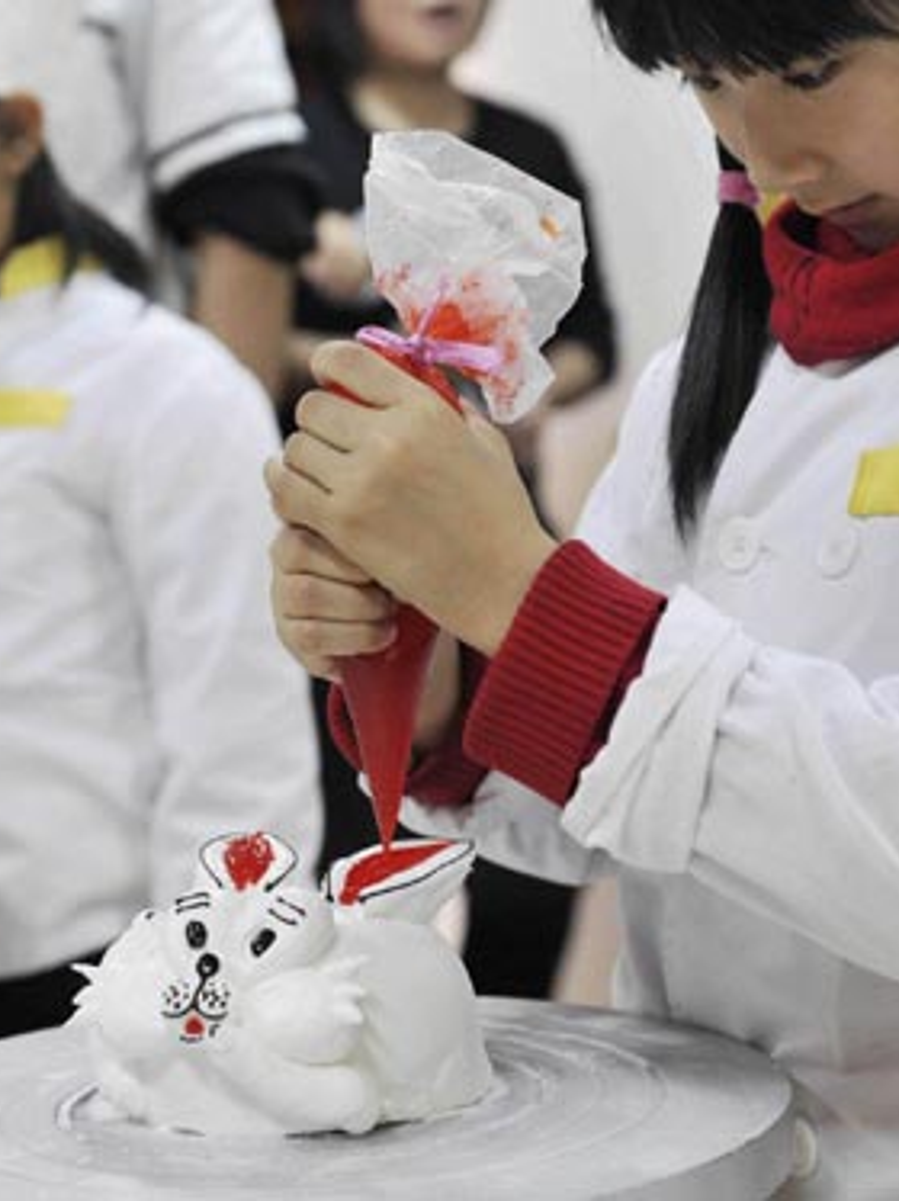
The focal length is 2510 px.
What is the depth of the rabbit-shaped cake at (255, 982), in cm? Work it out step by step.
Endpoints: (69, 1019), (480, 1019)
Real span ≈ 13.9 cm
Span in pixels = 480 - 69 = 411 px
Distance from the camera = focal length × real span / span in pixels = 2510 × 13.9 / 411 = 84.9 cm
